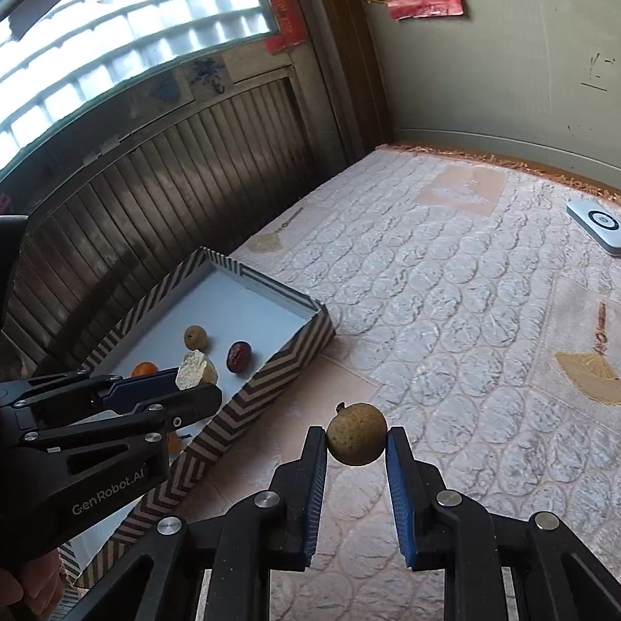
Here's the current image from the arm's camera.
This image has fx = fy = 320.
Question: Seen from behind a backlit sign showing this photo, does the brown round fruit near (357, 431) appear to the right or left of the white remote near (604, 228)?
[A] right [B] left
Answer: A

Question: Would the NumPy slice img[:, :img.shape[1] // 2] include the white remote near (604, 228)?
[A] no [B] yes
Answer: A

